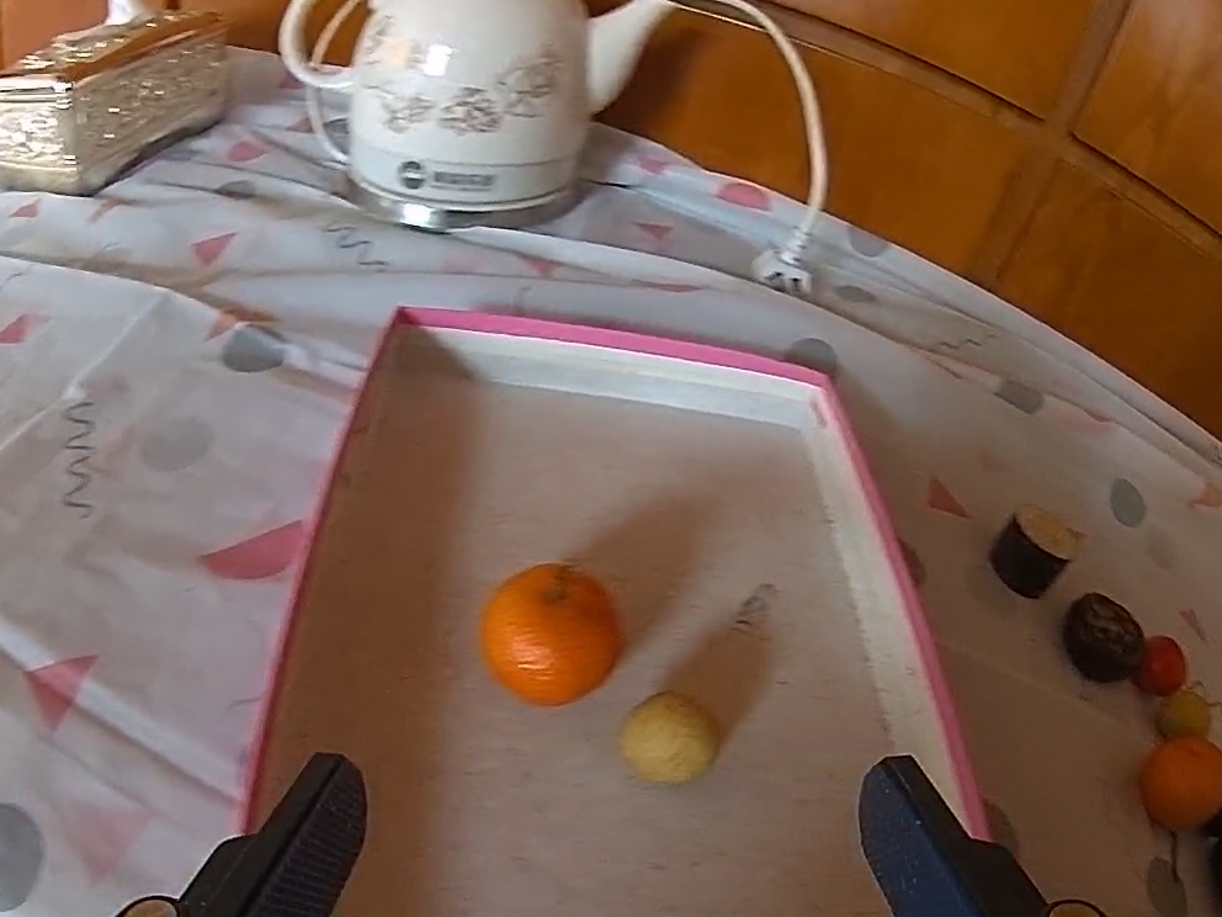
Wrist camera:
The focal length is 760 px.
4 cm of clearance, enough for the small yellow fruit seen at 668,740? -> Yes
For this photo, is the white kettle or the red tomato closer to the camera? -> The red tomato
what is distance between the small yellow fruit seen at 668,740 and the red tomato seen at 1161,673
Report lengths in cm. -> 25.6 cm
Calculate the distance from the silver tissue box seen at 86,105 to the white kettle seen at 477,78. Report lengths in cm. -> 27.6 cm
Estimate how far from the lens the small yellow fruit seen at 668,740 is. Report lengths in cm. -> 19.4 cm
